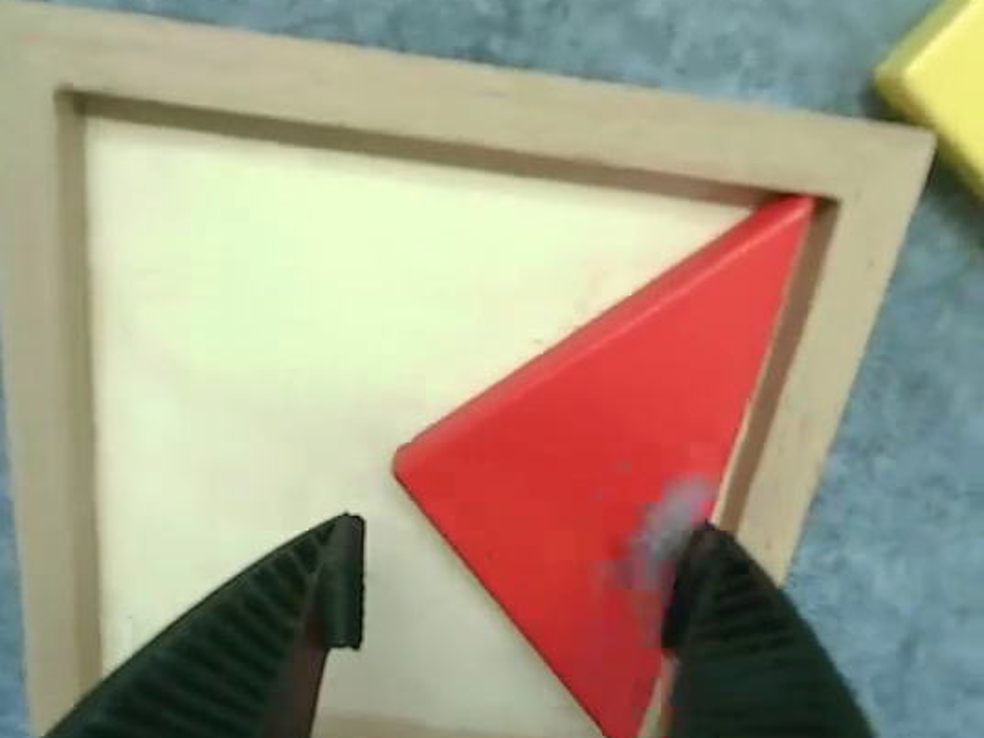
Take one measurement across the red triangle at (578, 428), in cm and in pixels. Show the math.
True size ≈ 3.8 cm
Opposite edges: (480, 396), (720, 476)
Size in the image = √((720 - 480)² + (476 - 396)²) = 253 px
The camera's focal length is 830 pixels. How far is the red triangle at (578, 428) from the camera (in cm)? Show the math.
Depth = focal length · true size / size in the image = 830 · 3.8 / 253 = 12.5 cm
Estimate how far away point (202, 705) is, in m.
0.086
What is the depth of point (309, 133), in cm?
11.3
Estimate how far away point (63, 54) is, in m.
0.106
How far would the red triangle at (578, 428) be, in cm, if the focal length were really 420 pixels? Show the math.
Depth = focal length · true size / size in the image = 420 · 3.8 / 253 = 6.3 cm
